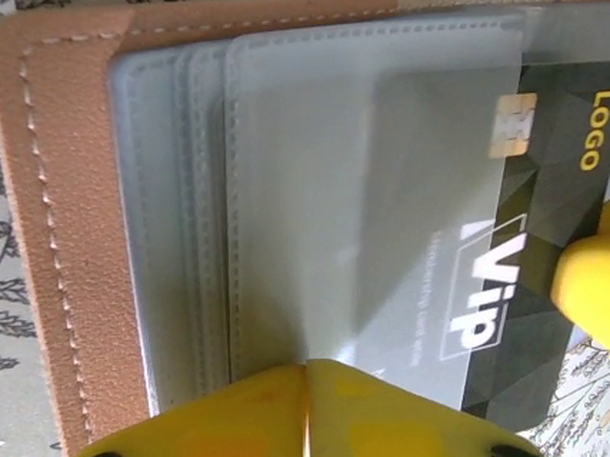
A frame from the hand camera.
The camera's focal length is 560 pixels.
Query: Is it point column 263, row 300 or point column 447, row 357 that's farther from the camera?
Result: Point column 447, row 357.
Query: Camera-to-point column 517, row 396 range?
Result: Approximately 0.13 metres.
Query: i need the depth for point column 417, row 453
Result: Approximately 0.07 metres.
Query: Distance of point column 359, row 269 from camera < 0.065 metres? (Y/N)
Result: N.
Query: Determine whether point column 545, row 206 or point column 115, row 372 is closer to the camera.
Result: Point column 115, row 372.
Query: What distance is there between point column 115, row 372 and point column 517, row 396?
Result: Approximately 0.09 metres.
